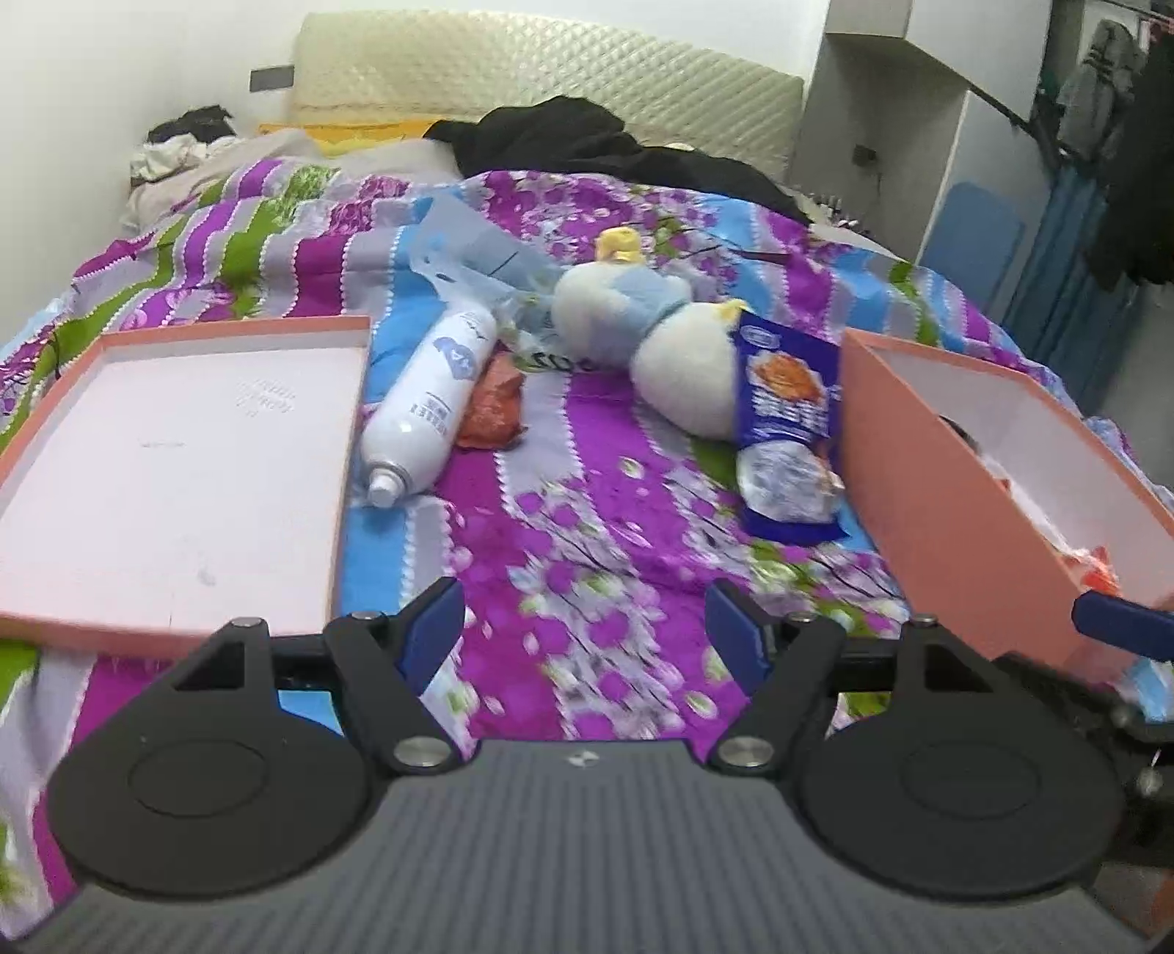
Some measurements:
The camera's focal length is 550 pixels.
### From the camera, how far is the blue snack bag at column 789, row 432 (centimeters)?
39.9 cm

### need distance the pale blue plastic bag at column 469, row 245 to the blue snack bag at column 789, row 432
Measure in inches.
13.8 in

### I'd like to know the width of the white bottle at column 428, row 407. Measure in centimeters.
5.4 cm

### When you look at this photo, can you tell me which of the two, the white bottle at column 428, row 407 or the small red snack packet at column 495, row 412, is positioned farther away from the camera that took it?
the small red snack packet

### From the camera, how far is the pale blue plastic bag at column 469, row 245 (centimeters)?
50.9 cm

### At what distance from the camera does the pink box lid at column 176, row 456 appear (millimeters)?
331 mm

